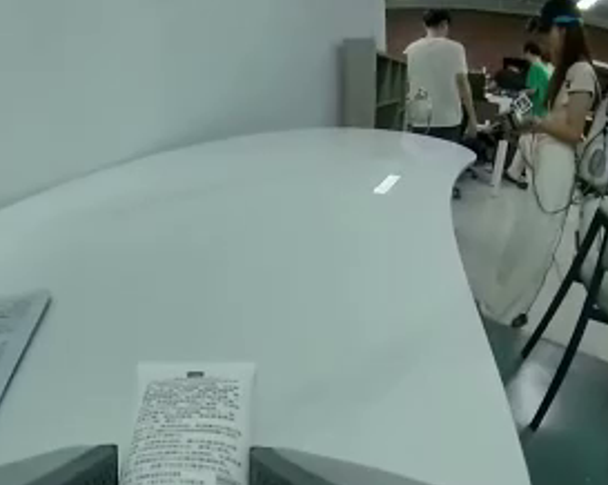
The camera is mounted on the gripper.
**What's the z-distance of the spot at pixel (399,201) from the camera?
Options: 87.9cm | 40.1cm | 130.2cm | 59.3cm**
40.1cm

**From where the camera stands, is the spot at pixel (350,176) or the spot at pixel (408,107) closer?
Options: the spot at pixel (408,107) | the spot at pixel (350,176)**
the spot at pixel (350,176)

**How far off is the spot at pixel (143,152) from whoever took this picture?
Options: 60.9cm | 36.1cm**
60.9cm

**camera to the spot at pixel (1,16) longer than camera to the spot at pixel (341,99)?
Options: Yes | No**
No

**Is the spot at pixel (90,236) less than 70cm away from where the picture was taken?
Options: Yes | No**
Yes

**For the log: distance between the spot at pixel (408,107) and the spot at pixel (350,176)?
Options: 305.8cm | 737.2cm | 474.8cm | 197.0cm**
197.0cm

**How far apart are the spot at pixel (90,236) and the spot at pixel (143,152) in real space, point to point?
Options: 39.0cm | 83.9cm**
39.0cm

